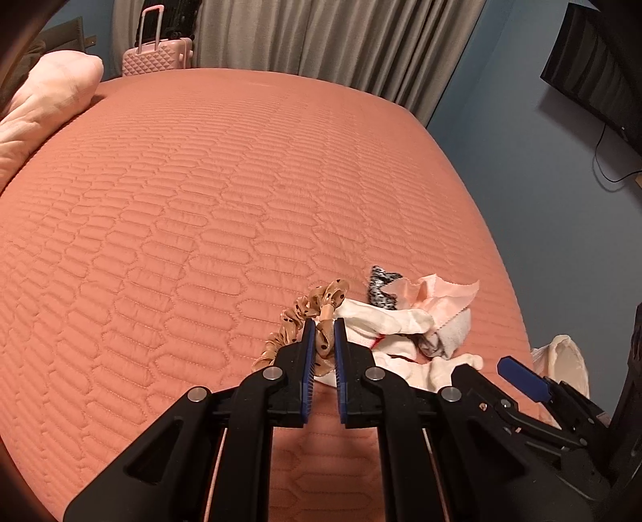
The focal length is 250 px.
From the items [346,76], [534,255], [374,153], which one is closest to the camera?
[374,153]

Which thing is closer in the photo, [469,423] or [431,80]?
[469,423]

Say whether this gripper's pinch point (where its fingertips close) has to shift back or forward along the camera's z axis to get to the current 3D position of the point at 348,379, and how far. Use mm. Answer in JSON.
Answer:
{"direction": "back", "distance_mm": 53}

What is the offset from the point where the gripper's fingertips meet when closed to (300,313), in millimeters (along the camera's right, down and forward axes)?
(-15, -3, 20)

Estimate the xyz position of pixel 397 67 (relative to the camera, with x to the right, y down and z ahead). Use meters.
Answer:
(0.419, -1.127, 1.048)

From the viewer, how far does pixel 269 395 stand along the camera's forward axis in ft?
0.237

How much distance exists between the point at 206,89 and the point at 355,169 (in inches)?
22.56

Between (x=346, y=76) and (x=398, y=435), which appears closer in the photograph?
(x=398, y=435)

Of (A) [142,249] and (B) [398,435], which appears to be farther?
(A) [142,249]

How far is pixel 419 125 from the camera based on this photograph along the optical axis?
787 mm

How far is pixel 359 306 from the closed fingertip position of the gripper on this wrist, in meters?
0.070

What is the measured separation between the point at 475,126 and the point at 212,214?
1.480 m

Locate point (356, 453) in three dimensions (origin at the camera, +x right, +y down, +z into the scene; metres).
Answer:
(0.026, 0.154, 0.155)

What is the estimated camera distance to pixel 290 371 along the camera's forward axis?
0.277 feet

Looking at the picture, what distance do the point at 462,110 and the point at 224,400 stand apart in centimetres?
176.0

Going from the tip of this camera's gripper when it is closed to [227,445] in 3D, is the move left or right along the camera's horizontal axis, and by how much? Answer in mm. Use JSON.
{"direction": "left", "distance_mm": 24}

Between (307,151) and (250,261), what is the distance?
0.254 m

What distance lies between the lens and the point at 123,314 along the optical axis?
170mm

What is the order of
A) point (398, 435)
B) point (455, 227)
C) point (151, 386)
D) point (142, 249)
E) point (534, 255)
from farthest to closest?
point (534, 255) > point (455, 227) > point (142, 249) > point (151, 386) > point (398, 435)

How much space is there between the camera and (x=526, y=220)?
74.3cm

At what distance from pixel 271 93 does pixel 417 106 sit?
1.137m

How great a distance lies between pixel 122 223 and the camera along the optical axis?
0.739ft

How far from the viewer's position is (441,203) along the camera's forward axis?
419 millimetres

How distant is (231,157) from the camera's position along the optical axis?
0.342 meters

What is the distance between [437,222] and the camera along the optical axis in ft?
1.223

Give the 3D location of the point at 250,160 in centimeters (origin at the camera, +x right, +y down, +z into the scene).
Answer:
(-11.5, -15.9, 34.6)
